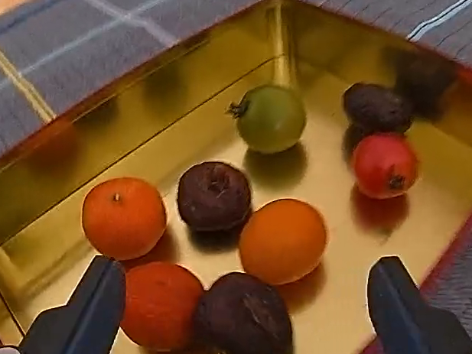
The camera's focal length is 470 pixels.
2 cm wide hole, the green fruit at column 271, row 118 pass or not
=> no
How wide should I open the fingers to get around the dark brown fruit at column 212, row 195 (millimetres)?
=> 34 mm
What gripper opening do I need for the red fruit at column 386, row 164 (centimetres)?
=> 3.0 cm
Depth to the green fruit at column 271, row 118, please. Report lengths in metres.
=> 0.234 m
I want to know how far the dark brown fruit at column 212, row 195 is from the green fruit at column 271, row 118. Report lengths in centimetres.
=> 5.1 cm
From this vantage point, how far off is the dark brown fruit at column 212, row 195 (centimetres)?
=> 21.1 cm
